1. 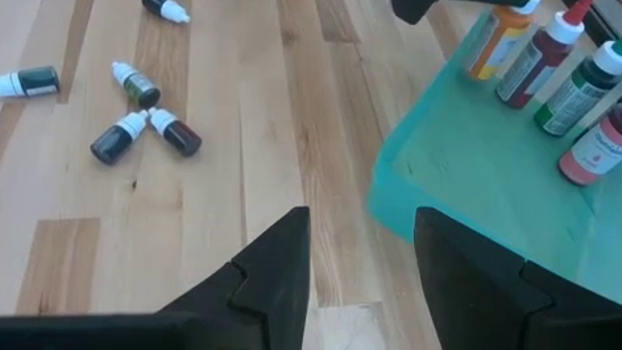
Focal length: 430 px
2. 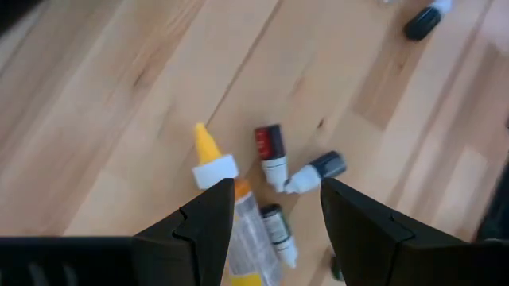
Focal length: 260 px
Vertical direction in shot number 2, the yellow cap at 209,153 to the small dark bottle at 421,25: up.
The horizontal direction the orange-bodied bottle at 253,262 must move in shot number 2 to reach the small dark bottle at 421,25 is right.
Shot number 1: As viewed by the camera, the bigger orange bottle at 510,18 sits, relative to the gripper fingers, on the right.
